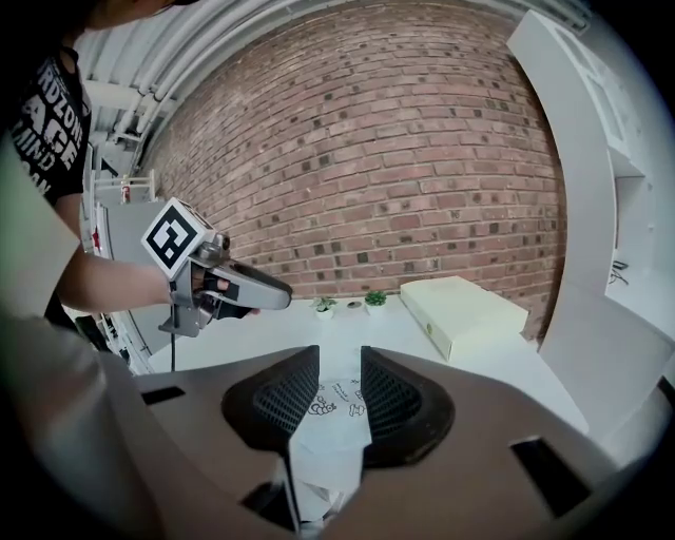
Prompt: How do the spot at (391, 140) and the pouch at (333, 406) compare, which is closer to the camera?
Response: the pouch at (333, 406)

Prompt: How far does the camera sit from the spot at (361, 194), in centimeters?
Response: 56.8 centimeters

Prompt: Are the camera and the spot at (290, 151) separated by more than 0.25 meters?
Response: yes

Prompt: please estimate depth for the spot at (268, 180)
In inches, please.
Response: 25.4 inches

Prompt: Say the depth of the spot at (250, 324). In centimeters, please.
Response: 58.0 centimeters

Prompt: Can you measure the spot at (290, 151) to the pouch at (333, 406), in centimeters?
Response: 84.8 centimeters

